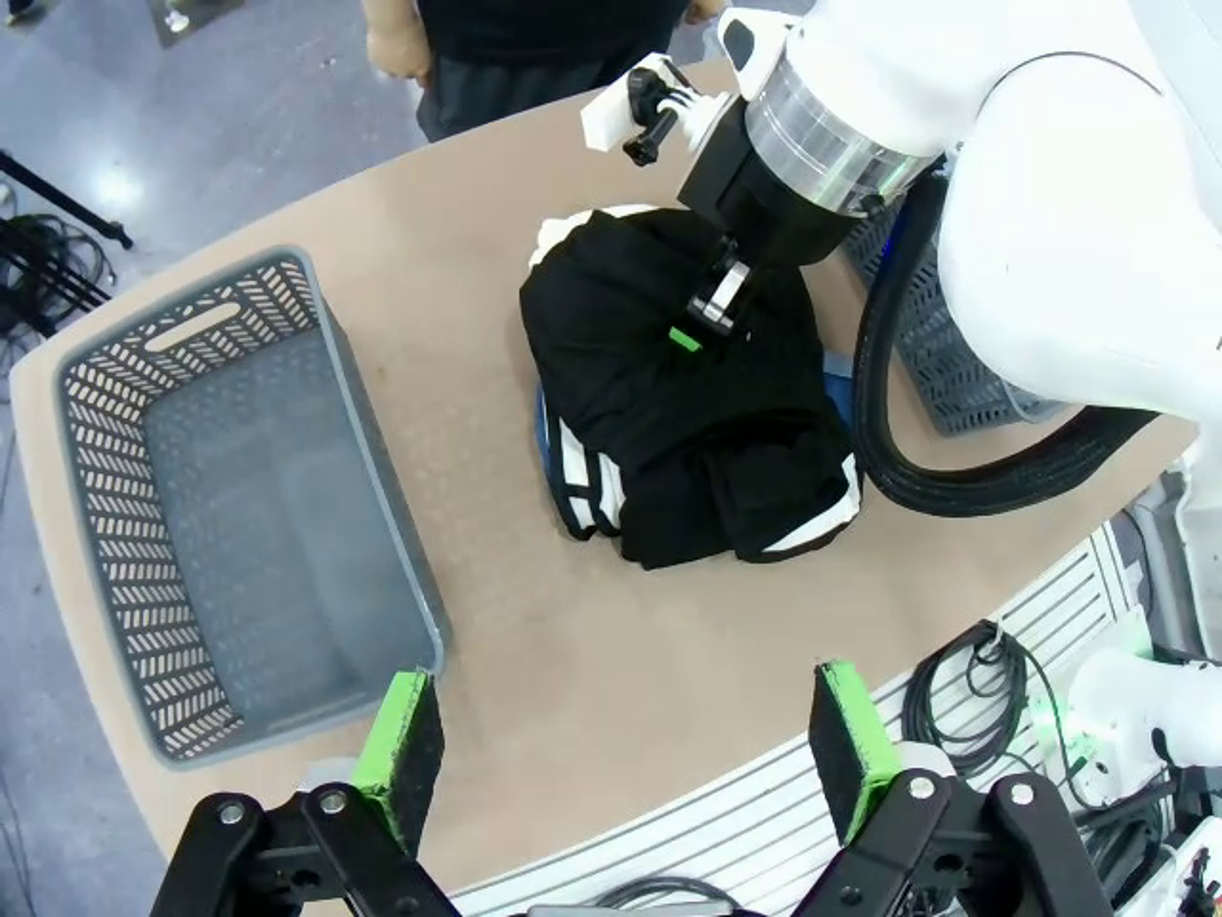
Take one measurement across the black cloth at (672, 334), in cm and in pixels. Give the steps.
True size ≈ 24.5 cm
Endpoints: (638, 214), (735, 552)
Size in the image = √((735 - 638)² + (552 - 214)²) = 352 px
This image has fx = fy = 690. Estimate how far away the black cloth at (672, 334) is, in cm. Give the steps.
Distance from the camera = focal length · true size / size in the image = 690 · 24.5 / 352 = 48.0 cm
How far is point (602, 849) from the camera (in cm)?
62.3
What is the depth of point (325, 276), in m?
0.541
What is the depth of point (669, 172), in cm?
58.4
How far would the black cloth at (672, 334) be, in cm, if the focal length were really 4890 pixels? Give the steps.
Distance from the camera = focal length · true size / size in the image = 4890 · 24.5 / 352 = 340.4 cm
